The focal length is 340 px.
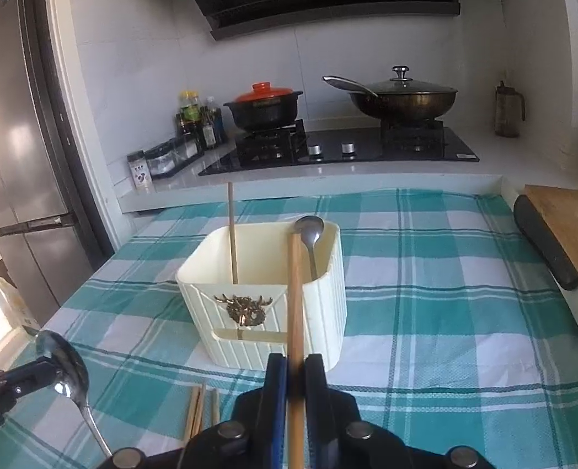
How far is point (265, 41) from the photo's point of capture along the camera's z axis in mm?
1155

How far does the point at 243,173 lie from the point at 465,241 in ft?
1.877

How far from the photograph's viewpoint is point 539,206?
45.7cm

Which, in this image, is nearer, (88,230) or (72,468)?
(72,468)

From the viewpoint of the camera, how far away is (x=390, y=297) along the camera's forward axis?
17.14 inches

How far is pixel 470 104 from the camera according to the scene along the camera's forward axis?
1061 mm

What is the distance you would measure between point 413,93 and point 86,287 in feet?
2.889

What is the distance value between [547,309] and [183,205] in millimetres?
848

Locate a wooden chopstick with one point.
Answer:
[295, 289]

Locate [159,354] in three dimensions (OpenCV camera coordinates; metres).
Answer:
(-0.176, 0.157, 0.411)

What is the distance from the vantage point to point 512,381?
0.275 meters

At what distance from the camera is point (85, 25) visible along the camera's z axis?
0.729 meters

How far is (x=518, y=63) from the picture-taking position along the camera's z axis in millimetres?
834

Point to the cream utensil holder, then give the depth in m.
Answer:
(265, 299), 0.306 m

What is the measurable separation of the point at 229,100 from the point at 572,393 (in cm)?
138.7

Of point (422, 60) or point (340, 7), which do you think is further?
point (422, 60)

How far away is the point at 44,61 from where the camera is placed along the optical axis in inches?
26.69

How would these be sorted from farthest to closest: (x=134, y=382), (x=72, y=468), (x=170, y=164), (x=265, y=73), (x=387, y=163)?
(x=265, y=73) → (x=170, y=164) → (x=387, y=163) → (x=134, y=382) → (x=72, y=468)

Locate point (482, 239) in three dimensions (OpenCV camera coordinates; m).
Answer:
(0.336, 0.001, 0.524)

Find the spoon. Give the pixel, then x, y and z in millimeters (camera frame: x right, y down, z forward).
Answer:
(63, 365), at (-179, 97, 209)
